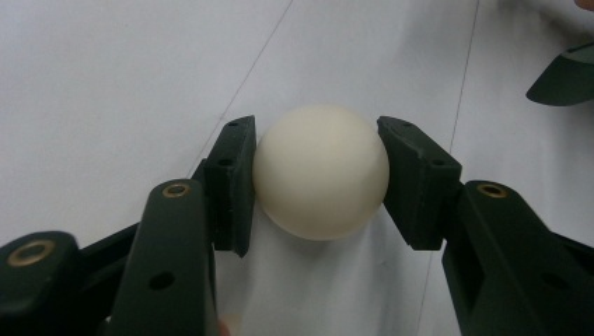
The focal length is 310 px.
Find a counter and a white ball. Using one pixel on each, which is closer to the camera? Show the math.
Counter: at (105, 84), depth ≈ 10.9 cm
White ball: at (320, 170), depth ≈ 6.7 cm
Comparison: 6.7 < 10.9
Answer: white ball
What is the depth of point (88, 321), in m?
0.057
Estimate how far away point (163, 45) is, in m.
0.120
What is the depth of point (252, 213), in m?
0.100
